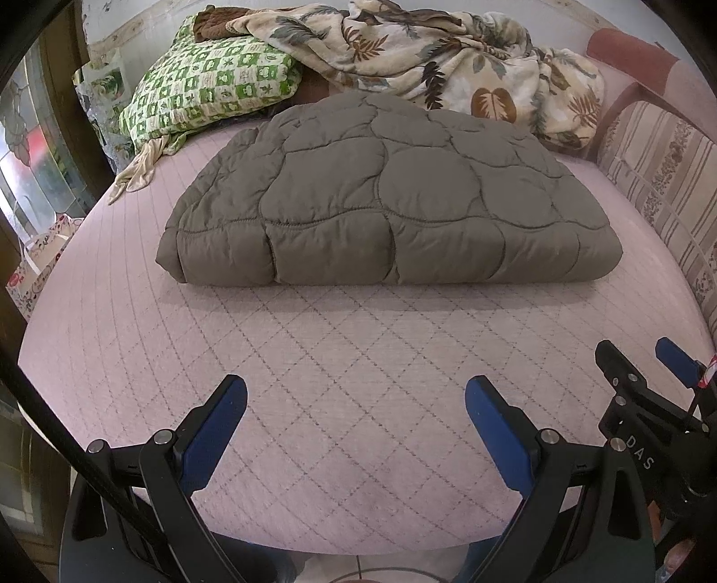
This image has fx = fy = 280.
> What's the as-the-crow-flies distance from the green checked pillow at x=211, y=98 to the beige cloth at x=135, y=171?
9.8 inches
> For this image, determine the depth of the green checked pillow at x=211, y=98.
16.4 inches
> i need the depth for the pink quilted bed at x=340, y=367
8.5 inches
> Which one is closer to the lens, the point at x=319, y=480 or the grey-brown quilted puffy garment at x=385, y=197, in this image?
The point at x=319, y=480
